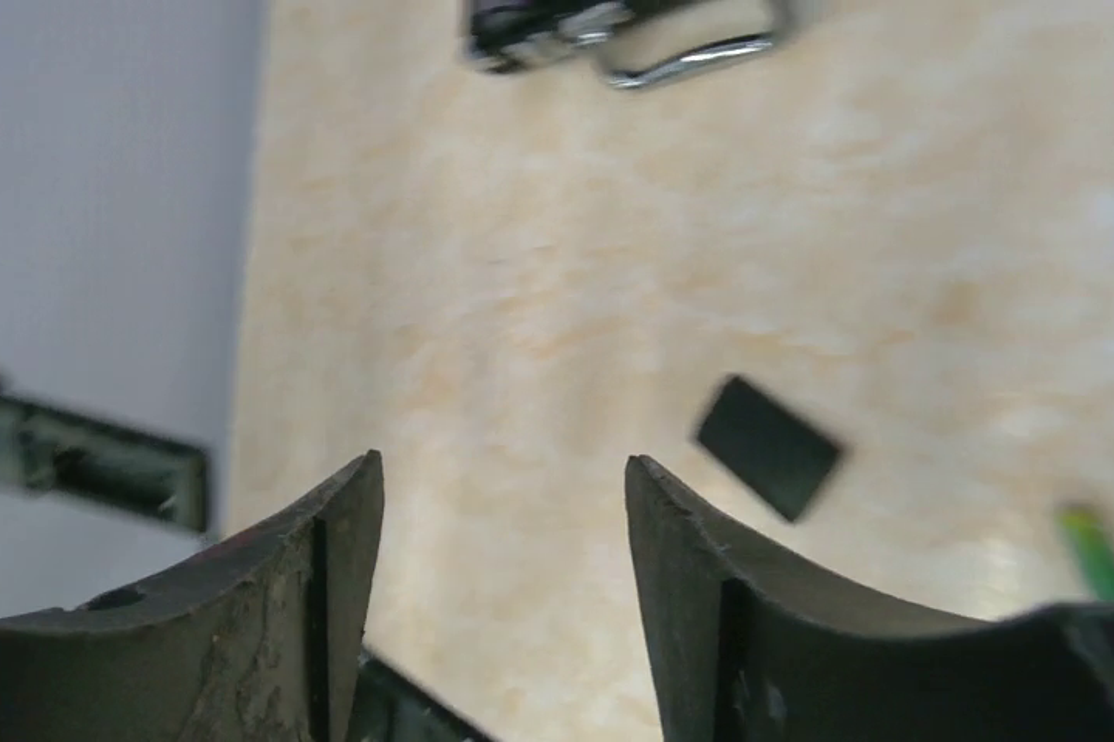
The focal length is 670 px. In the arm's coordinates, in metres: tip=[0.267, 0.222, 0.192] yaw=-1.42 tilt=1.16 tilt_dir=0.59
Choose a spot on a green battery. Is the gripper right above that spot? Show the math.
Green battery: at (1079, 518)
Where the gripper would land: (812, 458)
Gap right in the picture ≈ 0.084 m
Gap up in the picture ≈ -0.019 m
Picture right, in the arm's axes = (cos(yaw), sin(yaw)) = (cos(-1.42), sin(-1.42)) = (0.150, -0.989)
Picture up, in the arm's axes = (-sin(yaw), cos(yaw)) = (0.989, 0.150)
Move = gap right × picture right + gap up × picture up = 0.084 × (0.150, -0.989) + (-0.019) × (0.989, 0.150) = (-0.006, -0.086) m
Target = tip + move = (0.267, 0.222) + (-0.006, -0.086) = (0.261, 0.136) m
Distance to move = √((-0.006)² + (-0.086)²) = 0.086 m
Lined up (within 0.02 m)? 0.086 ≥ 0.02, so no
